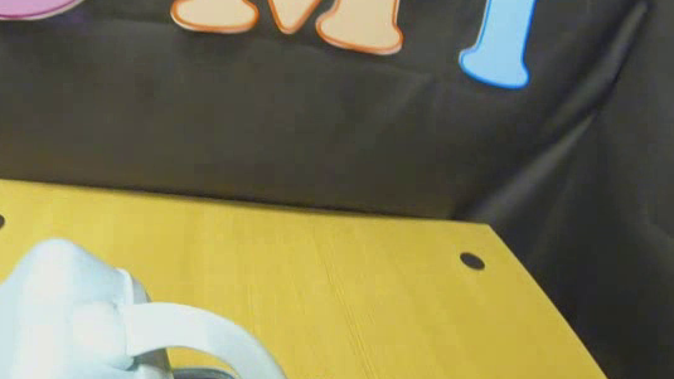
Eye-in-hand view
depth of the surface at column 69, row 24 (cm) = 42.0
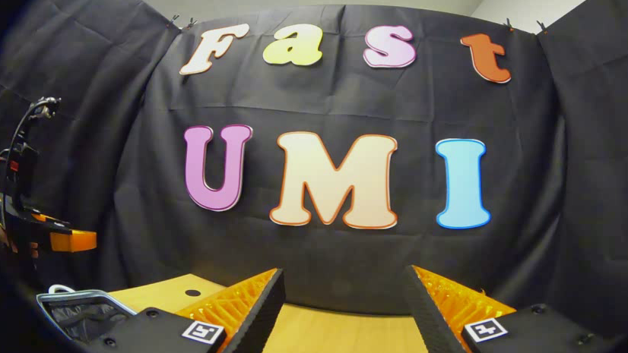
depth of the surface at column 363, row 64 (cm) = 81.4
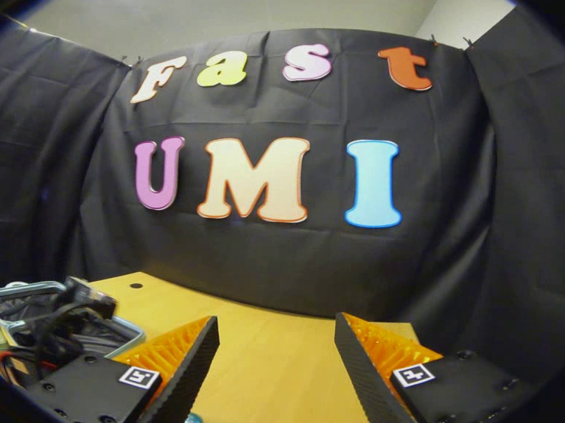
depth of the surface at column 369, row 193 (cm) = 75.3
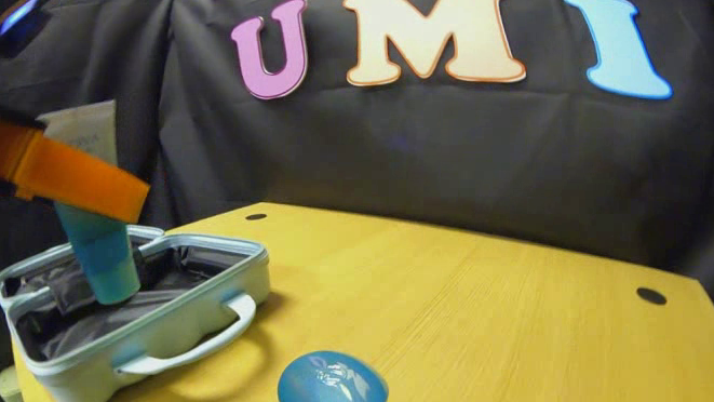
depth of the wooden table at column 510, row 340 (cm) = 36.2
